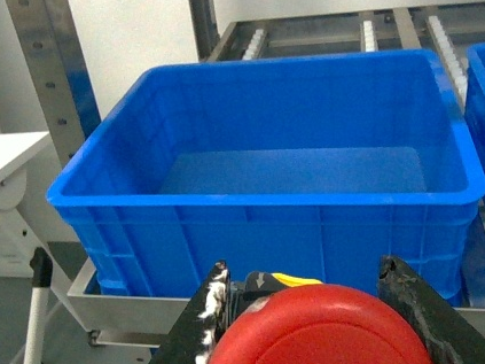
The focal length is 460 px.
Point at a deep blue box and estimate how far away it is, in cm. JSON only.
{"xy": [310, 168], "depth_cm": 68.7}
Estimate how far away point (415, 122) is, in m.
0.66
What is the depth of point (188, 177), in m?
0.71
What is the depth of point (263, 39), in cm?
116.9
